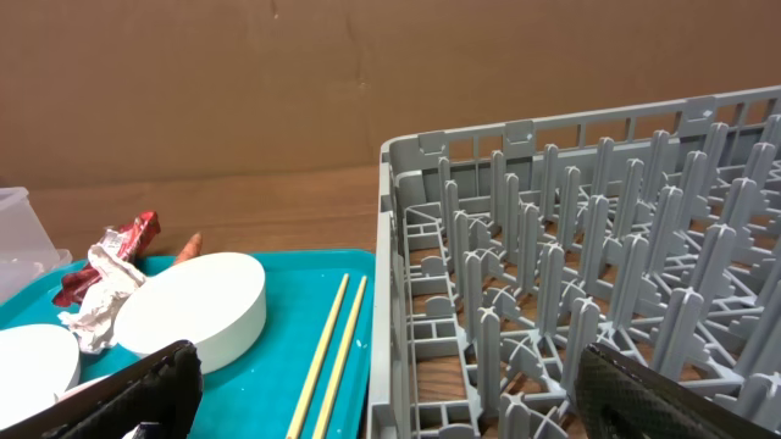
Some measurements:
the white round bowl at (199, 304) camera range - 34.2 cm
lateral and vertical TCP move to the thin light wooden chopstick at (299, 415) - Left: 6.0 cm, down: 16.1 cm
the white round bowl at (199, 304) sideways distance from gripper - Left: 16.4 cm
